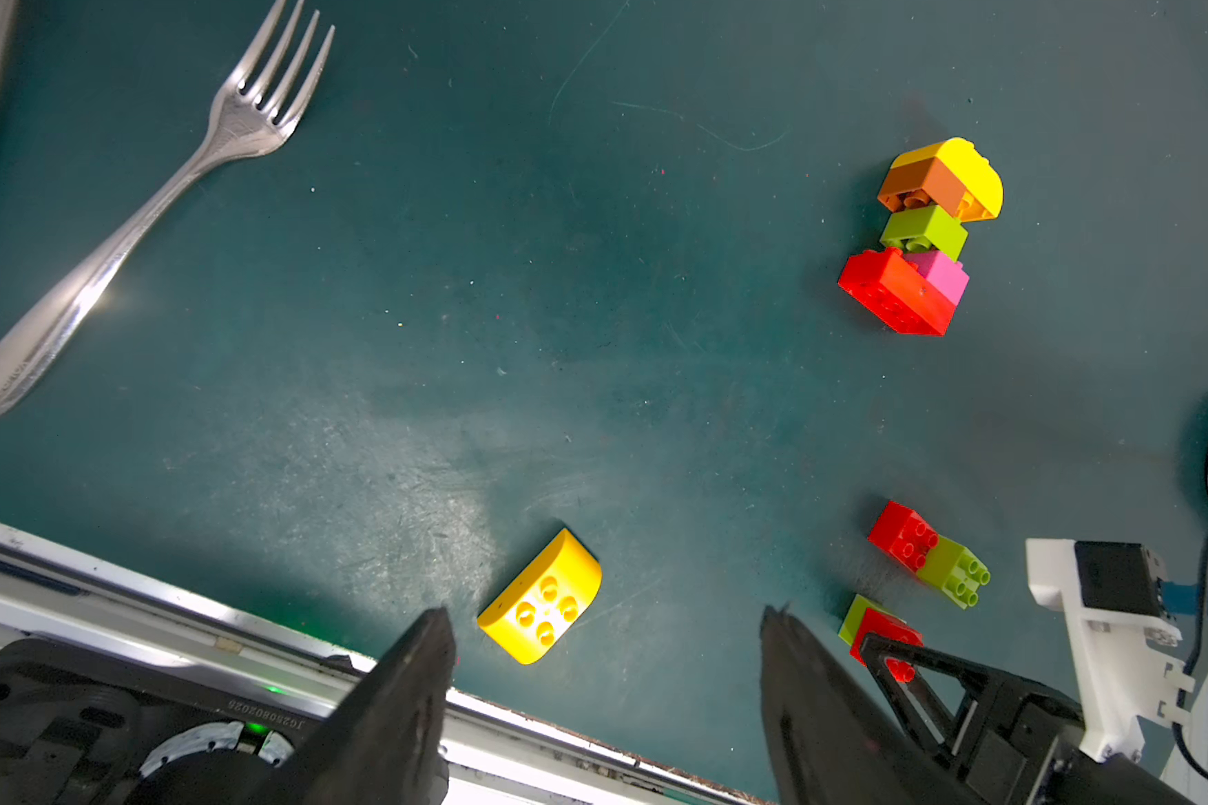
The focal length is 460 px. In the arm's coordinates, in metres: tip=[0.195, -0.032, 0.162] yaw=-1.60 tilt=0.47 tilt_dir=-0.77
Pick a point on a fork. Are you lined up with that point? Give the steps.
Fork: pixel (253, 126)
Where the gripper would land: (515, 446)
Error right in the picture ~ -0.101 m
Error up in the picture ~ 0.135 m
Picture right, in the arm's axes = (cos(yaw), sin(yaw)) = (cos(-1.60), sin(-1.60)) = (-0.029, -1.000)
Picture up, in the arm's axes = (-sin(yaw), cos(yaw)) = (1.000, -0.029)
Move = error right * picture right + error up * picture up = -0.101 * (-0.029, -1.000) + 0.135 * (1.000, -0.029) = (0.138, 0.097) m
Goal = tip + move = (0.195, -0.032) + (0.138, 0.097) = (0.333, 0.065) m
Distance to move = sqrt(0.138**2 + 0.097**2) = 0.169 m
Lined up (within 0.02 m)? 0.169 >= 0.02, so no
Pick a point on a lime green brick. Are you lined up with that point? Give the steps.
Lime green brick: pixel (955, 571)
Where the gripper would land: (515, 446)
Error right in the picture ~ 0.274 m
Error up in the picture ~ -0.093 m
Picture right, in the arm's axes = (cos(yaw), sin(yaw)) = (cos(-1.60), sin(-1.60)) = (-0.029, -1.000)
Picture up, in the arm's axes = (-sin(yaw), cos(yaw)) = (1.000, -0.029)
Move = error right * picture right + error up * picture up = 0.274 * (-0.029, -1.000) + (-0.093) * (1.000, -0.029) = (-0.101, -0.271) m
Goal = tip + move = (0.195, -0.032) + (-0.101, -0.271) = (0.094, -0.303) m
Distance to move = sqrt((-0.101)**2 + (-0.271)**2) = 0.289 m
Lined up (within 0.02 m)? 0.289 >= 0.02, so no
